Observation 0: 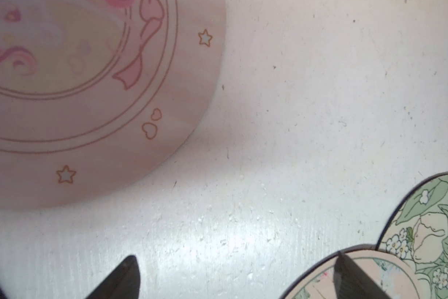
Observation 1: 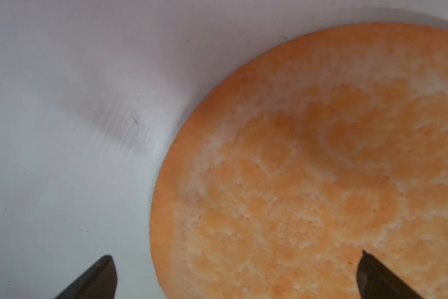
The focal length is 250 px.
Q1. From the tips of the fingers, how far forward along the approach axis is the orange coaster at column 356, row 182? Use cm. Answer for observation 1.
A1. 3

